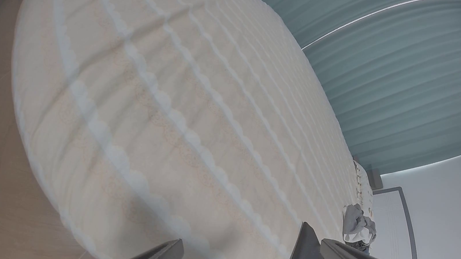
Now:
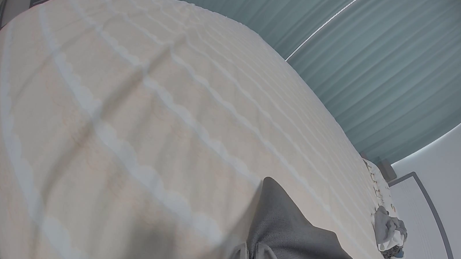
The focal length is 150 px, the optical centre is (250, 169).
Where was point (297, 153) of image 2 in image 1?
[275, 113]
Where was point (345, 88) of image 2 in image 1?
[354, 89]
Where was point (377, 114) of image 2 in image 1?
[378, 122]
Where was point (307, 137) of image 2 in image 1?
[292, 109]
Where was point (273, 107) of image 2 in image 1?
[266, 74]
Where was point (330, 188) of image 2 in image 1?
[301, 155]
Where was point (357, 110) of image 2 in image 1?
[360, 113]
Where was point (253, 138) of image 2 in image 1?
[236, 85]
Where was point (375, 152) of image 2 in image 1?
[368, 159]
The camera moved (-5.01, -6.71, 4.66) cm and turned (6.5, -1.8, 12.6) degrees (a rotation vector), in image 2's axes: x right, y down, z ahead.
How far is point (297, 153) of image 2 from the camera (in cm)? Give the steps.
Match in image 1: (275, 113)
Lens distortion: small
With the camera's turn undone = (275, 113) rotated by (-6.5, 1.8, -12.6) degrees = (268, 127)
Parallax in x = 268 - 297 = -29 px
Pixels from centre = 268 - 250 = 18 px
Depth = (focal length * move right - pixels from centre * move ahead) / parallax = (150 * (-5.01) - 18 * 4.66) / (-29) = (-751.5 - 83.88) / (-29) = -835.38 / (-29) = 28.8 cm
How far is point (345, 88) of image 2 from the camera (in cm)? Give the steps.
Match in image 1: (354, 89)
Lens distortion: too large to triangulate
Estimated depth ≈ 121.0 cm
